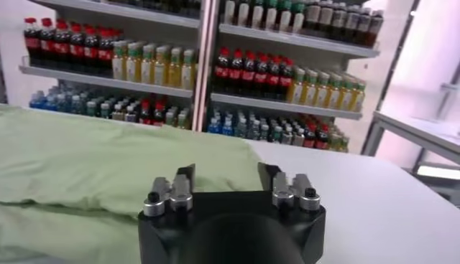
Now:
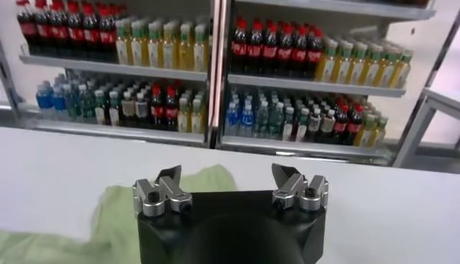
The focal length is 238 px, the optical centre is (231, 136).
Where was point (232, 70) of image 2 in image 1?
[215, 90]
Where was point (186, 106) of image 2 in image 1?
[172, 120]
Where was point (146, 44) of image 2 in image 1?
[140, 63]
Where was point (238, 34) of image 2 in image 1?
[221, 59]
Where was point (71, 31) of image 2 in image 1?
[72, 47]
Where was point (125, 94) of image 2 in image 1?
[116, 106]
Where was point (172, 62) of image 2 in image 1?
[162, 80]
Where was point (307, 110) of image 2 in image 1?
[280, 128]
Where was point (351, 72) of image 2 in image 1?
[317, 96]
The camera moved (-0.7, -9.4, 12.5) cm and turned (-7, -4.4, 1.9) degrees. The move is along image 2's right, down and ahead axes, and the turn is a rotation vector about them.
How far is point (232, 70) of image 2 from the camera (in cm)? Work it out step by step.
In image 1: (215, 90)
Lens distortion: small
With the camera's turn undone = (215, 90) rotated by (7, 4.4, -1.9) degrees = (231, 59)
Shift in y = 59 - 70 = -11 px
Pixels from centre = 59 - 136 = -77 px
Depth = (focal length * move down - pixels from centre * move ahead) / shift = (238 * (-9.4) - (-77) * 12.5) / (-11) = (-2237.2 - (-962.5)) / (-11) = -1274.7 / (-11) = 115.9 cm
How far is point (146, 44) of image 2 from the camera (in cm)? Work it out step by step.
In image 1: (140, 63)
Lens distortion: small
With the camera's turn undone = (140, 63) rotated by (7, 4.4, -1.9) degrees = (154, 35)
Shift in y = 35 - 44 = -9 px, too small to triangulate
Depth by eye: about 111.9 cm
